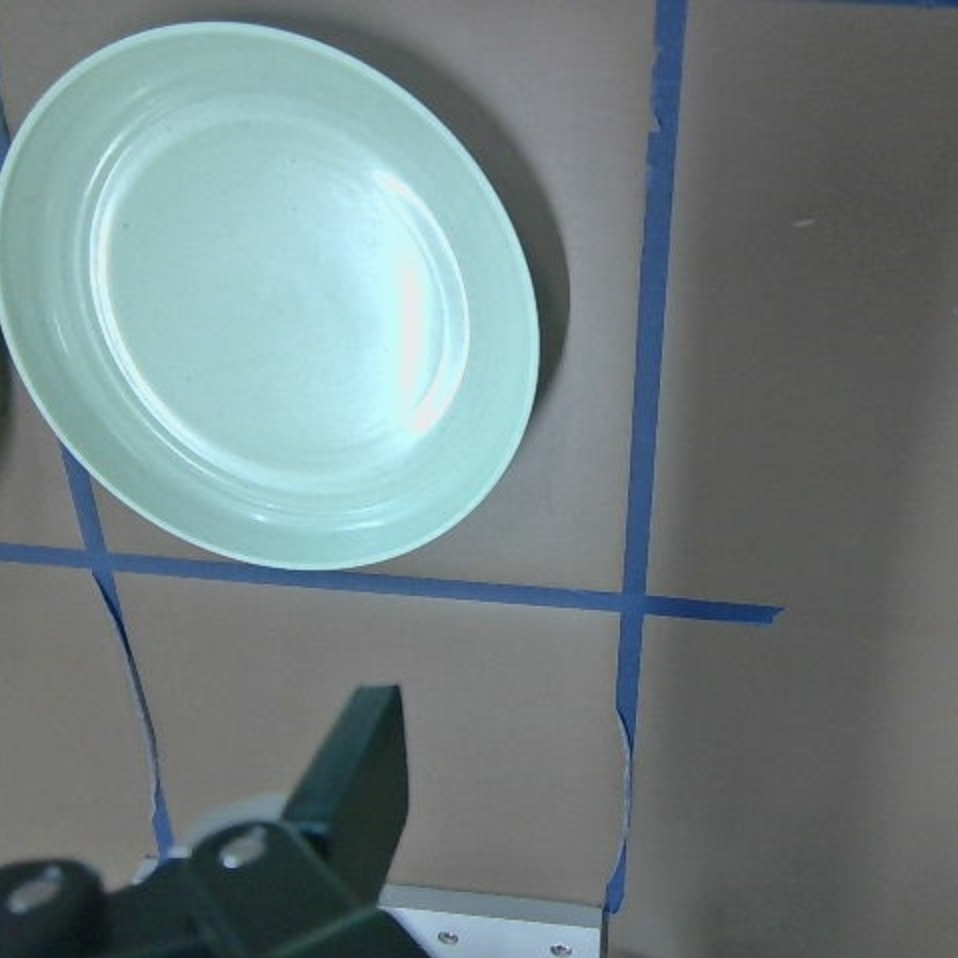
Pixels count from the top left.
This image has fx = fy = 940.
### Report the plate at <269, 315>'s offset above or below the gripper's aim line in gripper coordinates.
5.8cm up.

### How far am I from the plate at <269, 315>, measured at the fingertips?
25.8cm.

